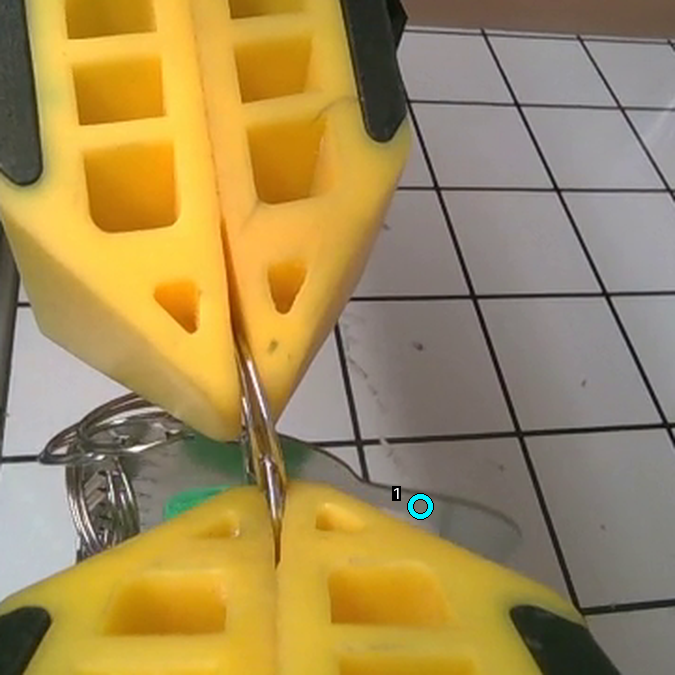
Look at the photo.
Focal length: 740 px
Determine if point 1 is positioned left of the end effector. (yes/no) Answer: no
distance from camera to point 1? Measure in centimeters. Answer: 40.6 cm
